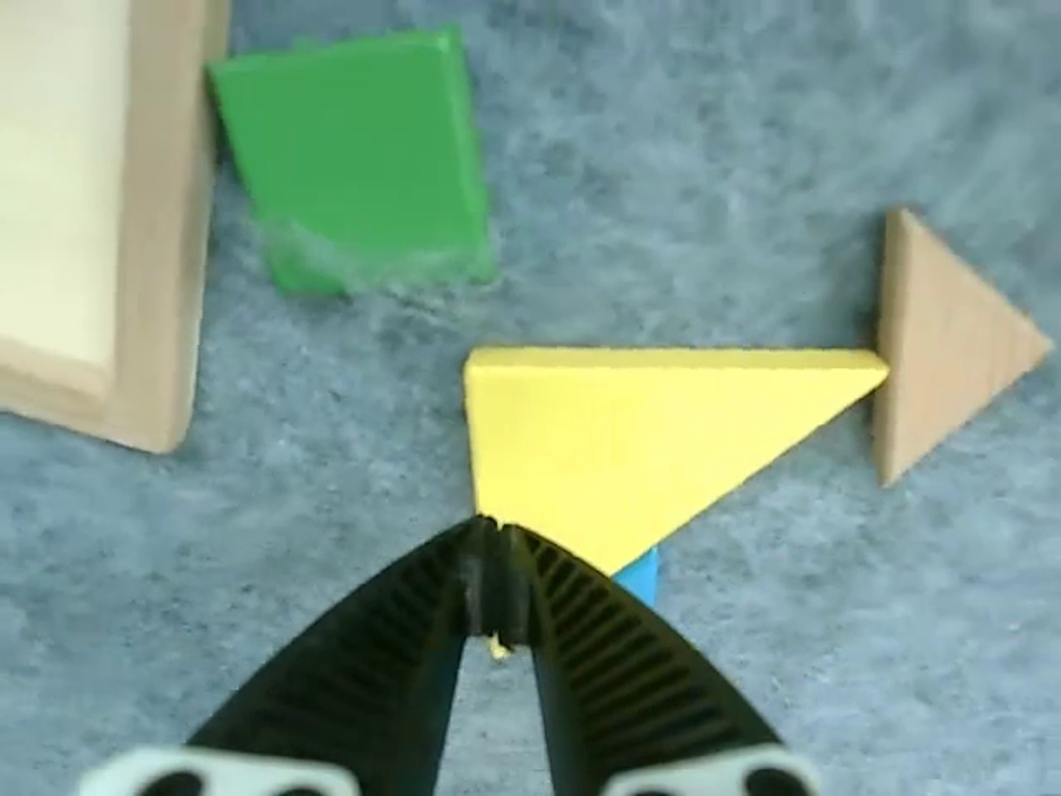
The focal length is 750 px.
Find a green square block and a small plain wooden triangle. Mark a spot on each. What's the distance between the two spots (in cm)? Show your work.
Green square block: at (352, 133), depth ≈ 10.5 cm
Small plain wooden triangle: at (955, 344), depth ≈ 11.6 cm
Offset in the image plane ≈ 9.5 cm
Depth offset = 11.6 - 10.5 = 1.1 cm
Straight-line distance = √(offset in the image plane² + depth offset²) = √(9.5² + 1.1²) = 9.6 cm
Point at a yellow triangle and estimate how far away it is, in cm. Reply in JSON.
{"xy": [602, 446], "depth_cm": 12.7}
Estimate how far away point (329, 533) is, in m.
0.151
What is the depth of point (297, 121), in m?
0.105
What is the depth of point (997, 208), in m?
0.113
